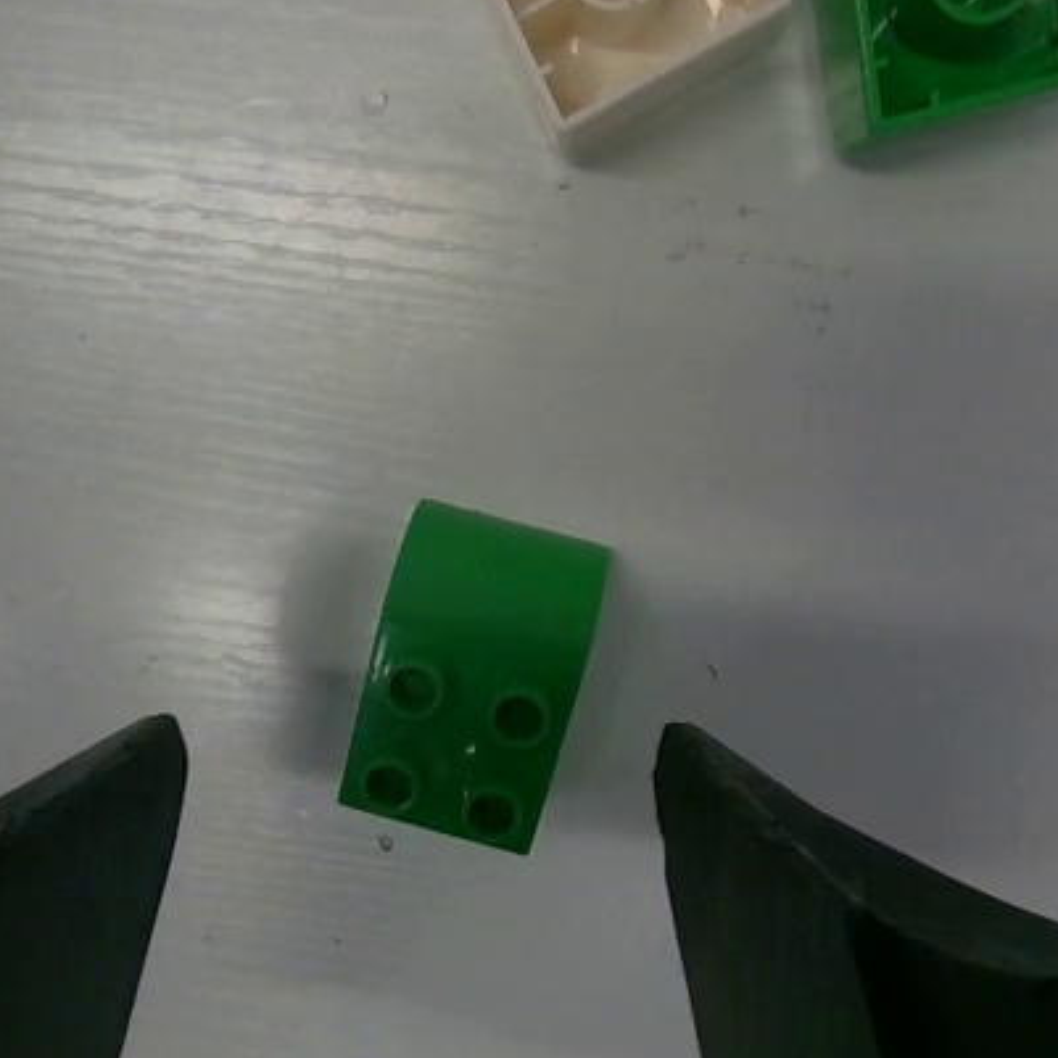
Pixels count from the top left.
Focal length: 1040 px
the dark green lego at [476, 682] size along longest axis:
49 millimeters
the dark green lego at [476, 682] - width:
30 millimeters
the pale peach lego at [639, 56] depth from viewpoint:
129 millimeters
